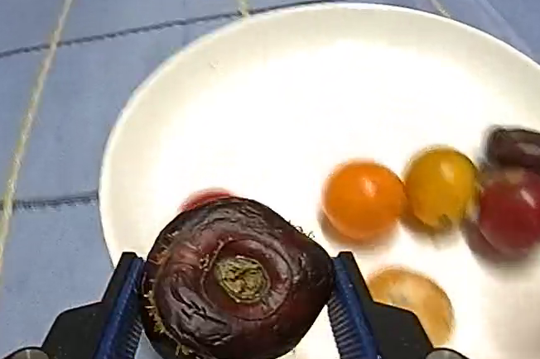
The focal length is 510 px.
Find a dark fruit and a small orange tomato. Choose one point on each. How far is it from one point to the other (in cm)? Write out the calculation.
Dark fruit: pixel (234, 285), depth ≈ 10.5 cm
Small orange tomato: pixel (364, 199), depth ≈ 21.0 cm
Difference in the image plane ≈ 5.5 cm
Depth difference = 21.0 − 10.5 = 10.5 cm
Total distance = √(difference in the image plane² + depth difference²) = √(5.5² + 10.5²) = 11.9 cm
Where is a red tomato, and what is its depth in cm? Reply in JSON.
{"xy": [520, 203], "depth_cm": 19.0}
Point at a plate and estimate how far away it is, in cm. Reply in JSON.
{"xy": [276, 99], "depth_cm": 30.0}
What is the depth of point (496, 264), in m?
0.209
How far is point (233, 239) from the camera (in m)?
0.112
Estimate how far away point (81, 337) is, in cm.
8.6
